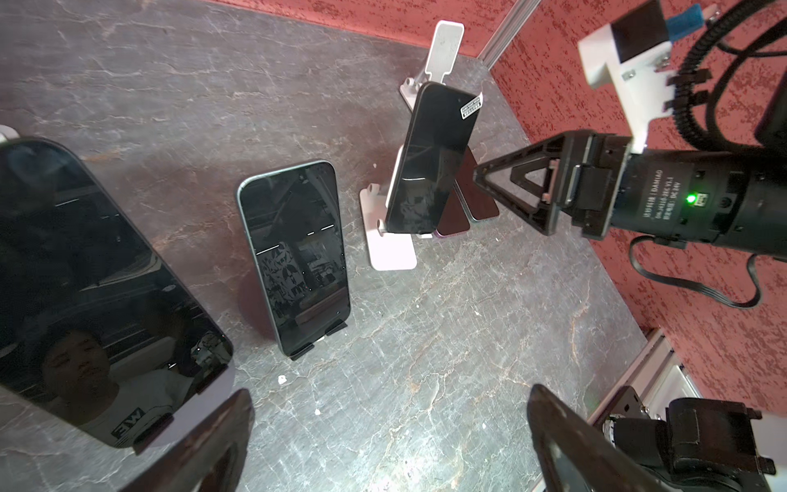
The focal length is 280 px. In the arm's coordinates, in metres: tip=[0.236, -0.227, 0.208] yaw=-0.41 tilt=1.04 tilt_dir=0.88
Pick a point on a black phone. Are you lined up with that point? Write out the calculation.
Black phone: pixel (446, 108)
Spot straight below the gripper: (297, 404)
Gap right in the image: about 0.075 m
Gap up in the image: about 0.230 m
Image right, in the arm's axes = (cos(yaw), sin(yaw)) = (cos(-0.41), sin(-0.41)) = (0.917, -0.399)
Image up, in the arm's axes = (-sin(yaw), cos(yaw)) = (0.399, 0.917)
Move = gap right * image right + gap up * image up = 0.075 * (0.917, -0.399) + 0.230 * (0.399, 0.917) = (0.161, 0.181) m
New position = tip + move = (0.236, -0.227) + (0.161, 0.181) = (0.397, -0.046) m
Distance to move = sqrt(0.161^2 + 0.181^2) = 0.242 m
Lined up (within 0.02 m)? 0.242 >= 0.02, so no
